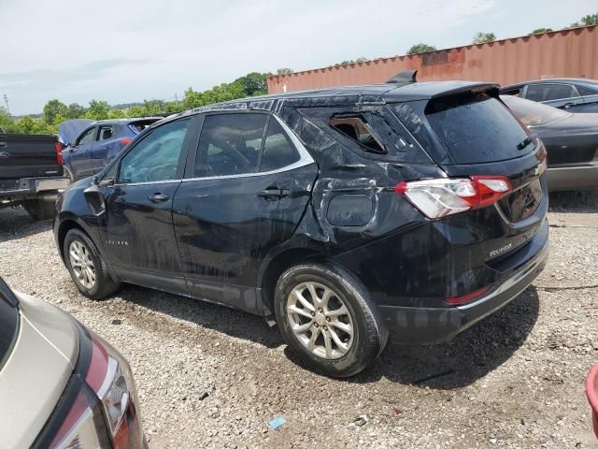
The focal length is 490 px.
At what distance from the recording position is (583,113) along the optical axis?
657 cm

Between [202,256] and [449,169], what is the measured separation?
186 centimetres

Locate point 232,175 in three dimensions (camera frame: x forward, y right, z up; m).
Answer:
(3.39, -0.46, 0.34)

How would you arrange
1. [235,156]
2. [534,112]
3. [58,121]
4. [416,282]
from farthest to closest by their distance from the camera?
1. [58,121]
2. [534,112]
3. [235,156]
4. [416,282]

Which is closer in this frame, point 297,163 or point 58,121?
point 297,163

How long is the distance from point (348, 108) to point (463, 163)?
2.44ft

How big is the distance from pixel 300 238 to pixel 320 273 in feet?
0.80

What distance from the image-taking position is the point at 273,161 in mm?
3184

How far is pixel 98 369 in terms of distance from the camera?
61.5 inches

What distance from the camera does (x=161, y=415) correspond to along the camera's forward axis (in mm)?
2945

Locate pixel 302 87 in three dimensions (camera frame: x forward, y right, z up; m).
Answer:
(19.33, 0.13, 5.39)

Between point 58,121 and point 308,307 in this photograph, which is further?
point 58,121

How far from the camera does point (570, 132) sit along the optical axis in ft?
19.6

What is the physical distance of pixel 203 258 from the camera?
356 cm

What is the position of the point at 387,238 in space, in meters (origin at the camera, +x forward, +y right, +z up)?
(2.64, 0.48, -0.08)

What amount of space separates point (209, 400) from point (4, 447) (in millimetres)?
1975

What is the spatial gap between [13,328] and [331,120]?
2044 millimetres

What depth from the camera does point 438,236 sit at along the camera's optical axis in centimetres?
253

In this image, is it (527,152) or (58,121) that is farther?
(58,121)

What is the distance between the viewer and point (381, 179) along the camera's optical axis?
269 cm

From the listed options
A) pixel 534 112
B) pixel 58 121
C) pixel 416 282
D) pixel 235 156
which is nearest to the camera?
pixel 416 282

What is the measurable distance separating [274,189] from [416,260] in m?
1.01

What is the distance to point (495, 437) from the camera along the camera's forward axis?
2.48 m
